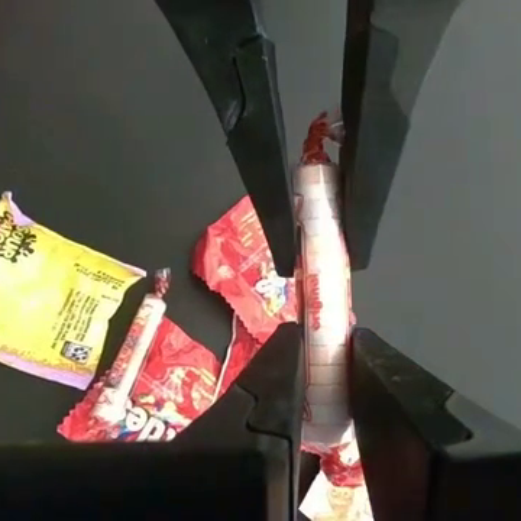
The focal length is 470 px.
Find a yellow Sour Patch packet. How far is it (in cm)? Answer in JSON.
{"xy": [42, 287], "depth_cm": 21.6}
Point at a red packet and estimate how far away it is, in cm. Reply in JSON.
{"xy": [232, 262], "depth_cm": 25.6}
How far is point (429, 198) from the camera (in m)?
0.327
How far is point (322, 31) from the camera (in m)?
0.333
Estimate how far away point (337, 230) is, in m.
0.106
